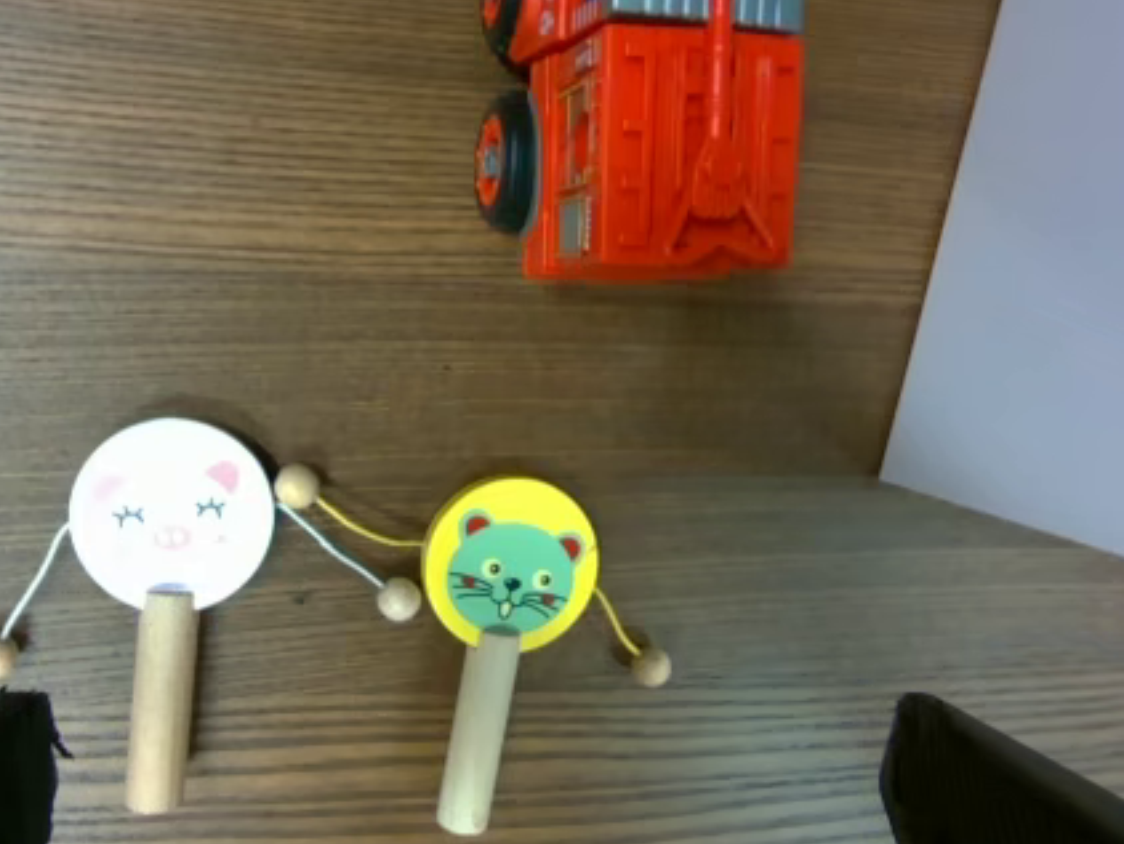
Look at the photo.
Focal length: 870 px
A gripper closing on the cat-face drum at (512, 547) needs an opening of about 50 mm.
